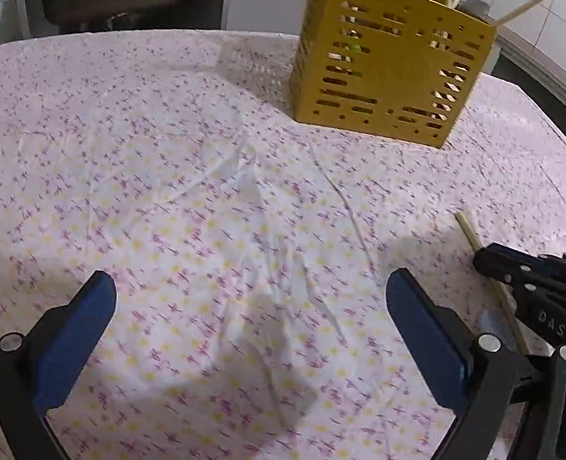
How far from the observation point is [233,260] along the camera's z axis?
17.8cm

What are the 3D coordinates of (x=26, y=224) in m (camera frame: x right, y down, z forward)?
(-0.150, 0.002, 0.153)

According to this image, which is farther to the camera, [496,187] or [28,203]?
[496,187]

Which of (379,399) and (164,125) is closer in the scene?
(379,399)

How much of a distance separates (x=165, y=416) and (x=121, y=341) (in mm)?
41

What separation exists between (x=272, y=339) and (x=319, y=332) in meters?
0.025

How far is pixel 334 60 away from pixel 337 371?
0.208 metres

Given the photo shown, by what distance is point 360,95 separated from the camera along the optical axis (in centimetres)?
24.8

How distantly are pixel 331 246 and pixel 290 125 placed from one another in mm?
116

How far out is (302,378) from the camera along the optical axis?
14.9 cm

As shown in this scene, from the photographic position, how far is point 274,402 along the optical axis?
13.9 centimetres

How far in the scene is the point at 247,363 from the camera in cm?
14.8

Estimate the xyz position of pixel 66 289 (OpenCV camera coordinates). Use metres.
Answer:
(-0.109, 0.034, 0.142)

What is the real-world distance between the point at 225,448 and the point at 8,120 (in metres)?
0.281

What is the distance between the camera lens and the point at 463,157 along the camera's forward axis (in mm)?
290

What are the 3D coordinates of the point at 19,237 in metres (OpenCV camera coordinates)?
(-0.151, 0.010, 0.147)

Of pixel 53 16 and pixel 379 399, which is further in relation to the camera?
pixel 53 16

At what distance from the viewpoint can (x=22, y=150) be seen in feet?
0.594

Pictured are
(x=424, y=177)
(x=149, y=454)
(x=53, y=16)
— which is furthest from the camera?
(x=53, y=16)

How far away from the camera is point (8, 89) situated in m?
0.214

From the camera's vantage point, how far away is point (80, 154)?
0.192 m

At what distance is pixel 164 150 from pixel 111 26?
81.6 cm

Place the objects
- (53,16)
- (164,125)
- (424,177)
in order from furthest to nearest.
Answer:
(53,16), (424,177), (164,125)
